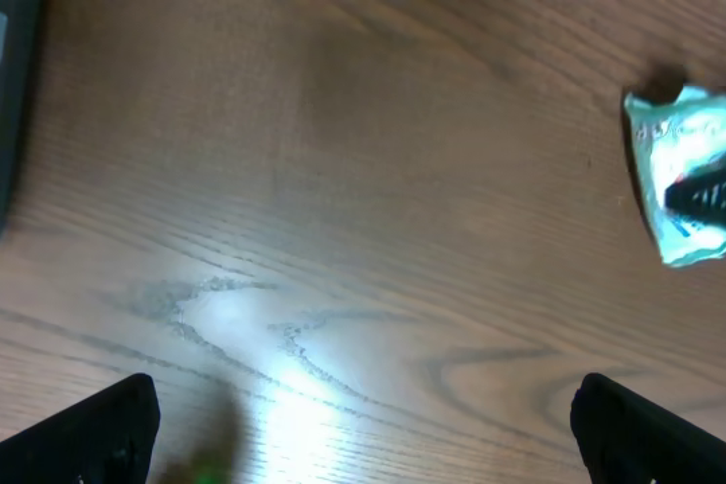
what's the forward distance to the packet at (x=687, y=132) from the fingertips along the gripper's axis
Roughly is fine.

about 23 centimetres

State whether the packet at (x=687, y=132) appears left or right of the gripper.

right

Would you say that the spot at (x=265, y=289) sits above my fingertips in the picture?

yes

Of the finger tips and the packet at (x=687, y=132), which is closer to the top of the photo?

the packet at (x=687, y=132)

